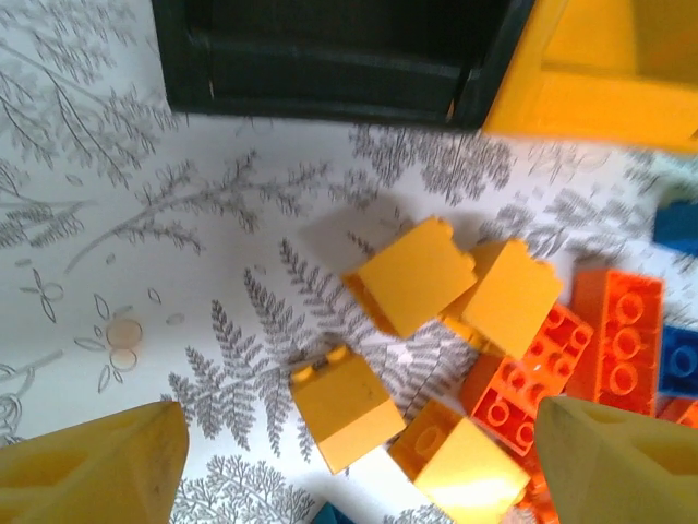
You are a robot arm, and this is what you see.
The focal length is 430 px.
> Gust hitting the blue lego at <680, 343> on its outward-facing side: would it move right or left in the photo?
left
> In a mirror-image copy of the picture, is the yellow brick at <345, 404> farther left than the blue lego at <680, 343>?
no
